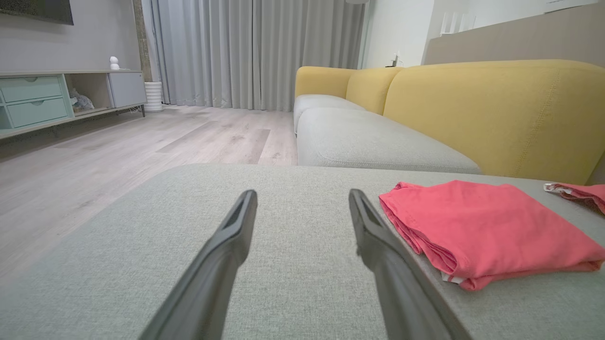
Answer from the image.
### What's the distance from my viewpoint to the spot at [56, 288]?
Its depth is about 0.20 meters.

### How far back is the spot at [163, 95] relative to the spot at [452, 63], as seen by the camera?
I'd say 2.44 meters.

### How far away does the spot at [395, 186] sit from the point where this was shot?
That's 0.41 meters.

